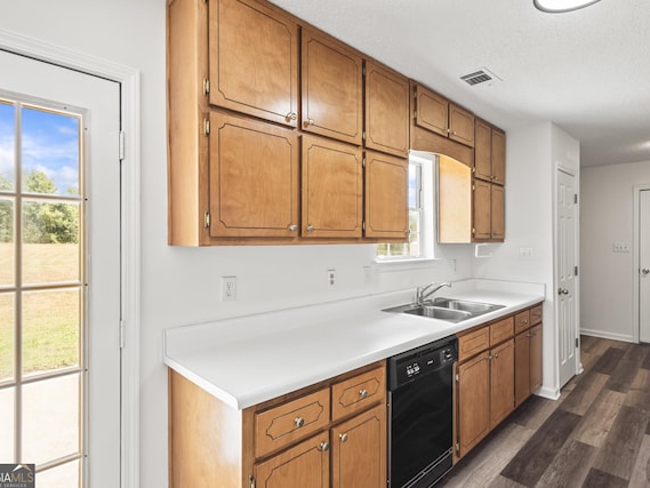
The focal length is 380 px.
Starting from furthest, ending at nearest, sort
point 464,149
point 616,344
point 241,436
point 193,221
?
point 616,344 → point 464,149 → point 193,221 → point 241,436

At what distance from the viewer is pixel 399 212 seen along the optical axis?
236 centimetres

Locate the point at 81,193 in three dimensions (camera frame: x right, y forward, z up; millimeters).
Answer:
(-939, 1481, 194)

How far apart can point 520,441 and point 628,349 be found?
3.19 metres

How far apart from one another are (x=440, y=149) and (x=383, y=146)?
27.3 inches

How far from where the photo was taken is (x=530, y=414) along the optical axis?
305 centimetres

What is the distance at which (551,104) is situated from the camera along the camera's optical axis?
294 cm

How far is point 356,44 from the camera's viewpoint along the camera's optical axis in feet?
6.66

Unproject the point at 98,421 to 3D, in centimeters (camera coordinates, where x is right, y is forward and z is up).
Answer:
(-89, 151, -70)

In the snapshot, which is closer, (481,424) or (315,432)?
(315,432)

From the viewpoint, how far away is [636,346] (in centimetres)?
480

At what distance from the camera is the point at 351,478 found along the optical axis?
160cm

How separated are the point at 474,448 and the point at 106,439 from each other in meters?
2.21

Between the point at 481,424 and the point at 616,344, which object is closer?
the point at 481,424

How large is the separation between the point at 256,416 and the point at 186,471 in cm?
59

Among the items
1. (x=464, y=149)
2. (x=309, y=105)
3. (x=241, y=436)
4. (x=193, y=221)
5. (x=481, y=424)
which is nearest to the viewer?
(x=241, y=436)

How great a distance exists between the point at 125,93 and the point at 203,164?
473 mm

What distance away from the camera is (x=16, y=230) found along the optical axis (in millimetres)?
1348

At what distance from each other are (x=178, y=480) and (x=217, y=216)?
3.80 ft

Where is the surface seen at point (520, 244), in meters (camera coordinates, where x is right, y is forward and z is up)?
(1.83, 3.57, 0.00)

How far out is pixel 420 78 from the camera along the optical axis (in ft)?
8.01

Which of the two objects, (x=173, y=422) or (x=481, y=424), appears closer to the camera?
(x=173, y=422)

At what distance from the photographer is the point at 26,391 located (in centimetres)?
137
